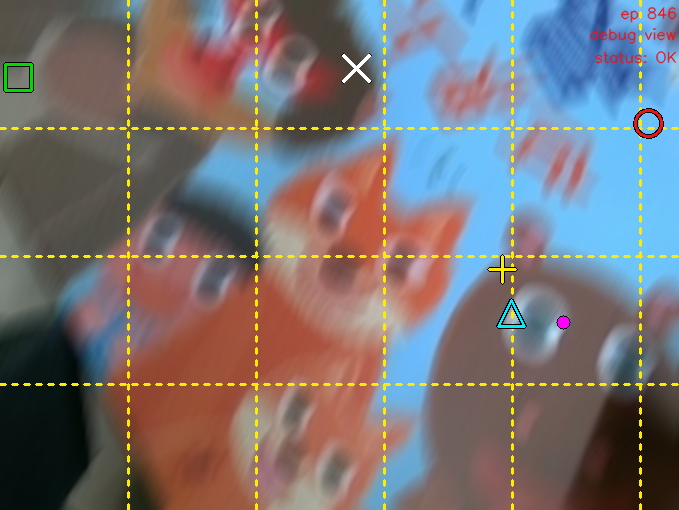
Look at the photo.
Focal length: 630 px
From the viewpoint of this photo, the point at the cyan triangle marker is 9.3 cm away.
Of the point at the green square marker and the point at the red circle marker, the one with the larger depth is the point at the red circle marker.
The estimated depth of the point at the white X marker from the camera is 10.4 cm.
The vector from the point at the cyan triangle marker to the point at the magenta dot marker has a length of 0.9 cm.
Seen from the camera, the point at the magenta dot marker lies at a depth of 9.5 cm.
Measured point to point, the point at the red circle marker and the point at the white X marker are 5.6 cm apart.
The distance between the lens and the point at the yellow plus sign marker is 9.6 cm.
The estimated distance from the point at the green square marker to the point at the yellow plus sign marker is 7.6 cm.
